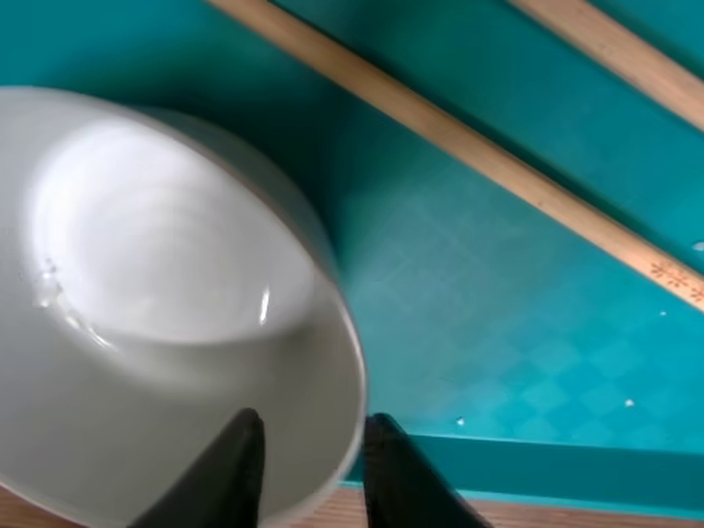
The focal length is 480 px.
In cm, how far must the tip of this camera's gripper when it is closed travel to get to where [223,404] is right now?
5.6

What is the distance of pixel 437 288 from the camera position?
14.1 cm

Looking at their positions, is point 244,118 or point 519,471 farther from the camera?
point 519,471

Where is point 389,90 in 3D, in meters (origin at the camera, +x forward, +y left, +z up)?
(0.110, -0.008, 0.040)

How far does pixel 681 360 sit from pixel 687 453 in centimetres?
4.4

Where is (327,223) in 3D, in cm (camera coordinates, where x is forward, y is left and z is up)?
(13.3, 0.7, 1.1)

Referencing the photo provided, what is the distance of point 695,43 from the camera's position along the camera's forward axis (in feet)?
0.33

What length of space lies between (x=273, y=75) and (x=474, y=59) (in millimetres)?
46

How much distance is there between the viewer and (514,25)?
102mm

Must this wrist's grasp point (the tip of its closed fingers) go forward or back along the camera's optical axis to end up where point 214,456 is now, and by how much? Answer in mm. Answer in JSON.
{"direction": "back", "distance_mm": 24}

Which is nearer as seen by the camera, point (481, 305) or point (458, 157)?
point (458, 157)

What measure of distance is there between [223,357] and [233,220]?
0.140ft

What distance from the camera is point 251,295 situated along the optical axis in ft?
0.44

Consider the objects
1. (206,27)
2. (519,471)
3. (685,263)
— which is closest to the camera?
(206,27)

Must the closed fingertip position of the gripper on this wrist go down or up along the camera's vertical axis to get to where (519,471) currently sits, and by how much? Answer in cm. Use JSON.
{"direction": "down", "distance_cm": 3.9}

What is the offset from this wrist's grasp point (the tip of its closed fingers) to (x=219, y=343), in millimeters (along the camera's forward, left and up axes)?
(45, 31, 10)

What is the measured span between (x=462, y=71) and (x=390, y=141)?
0.02m

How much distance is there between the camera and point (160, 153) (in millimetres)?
116

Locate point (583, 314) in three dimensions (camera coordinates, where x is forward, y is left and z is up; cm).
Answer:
(14.1, -6.5, -1.4)

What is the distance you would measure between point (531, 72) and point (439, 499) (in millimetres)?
90

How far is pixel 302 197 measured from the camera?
128 mm

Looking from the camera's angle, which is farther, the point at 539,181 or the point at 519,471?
the point at 519,471

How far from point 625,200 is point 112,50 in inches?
5.17

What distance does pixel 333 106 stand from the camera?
116 millimetres

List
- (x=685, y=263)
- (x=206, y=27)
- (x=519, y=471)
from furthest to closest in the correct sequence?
(x=519, y=471)
(x=685, y=263)
(x=206, y=27)

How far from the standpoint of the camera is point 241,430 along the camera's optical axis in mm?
80

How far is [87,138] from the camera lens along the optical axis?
110mm
